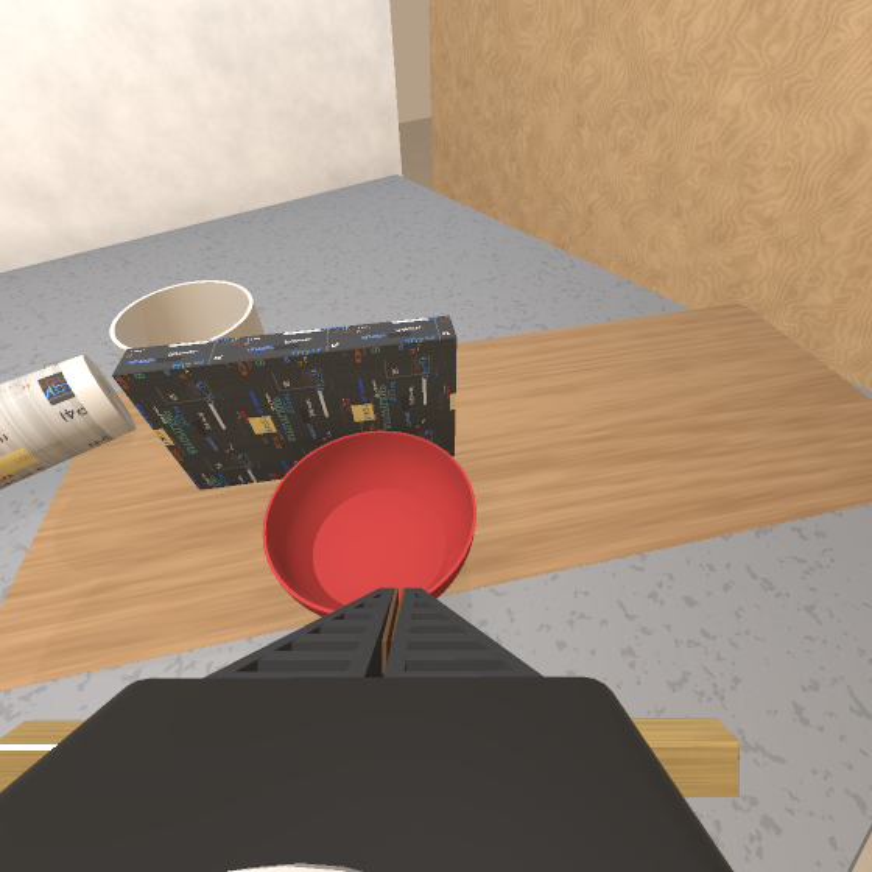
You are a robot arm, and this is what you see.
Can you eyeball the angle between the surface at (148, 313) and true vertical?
~1 degree.
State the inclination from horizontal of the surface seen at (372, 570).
~0 degrees.
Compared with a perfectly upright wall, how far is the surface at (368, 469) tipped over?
~28 degrees.
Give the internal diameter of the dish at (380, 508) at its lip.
~116 mm.
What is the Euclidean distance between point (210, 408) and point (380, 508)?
~123 mm.
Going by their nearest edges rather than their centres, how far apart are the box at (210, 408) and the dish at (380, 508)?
~5 mm.
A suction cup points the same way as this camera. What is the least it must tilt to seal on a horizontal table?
~42 degrees.
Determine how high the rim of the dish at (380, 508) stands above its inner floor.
~43 mm.
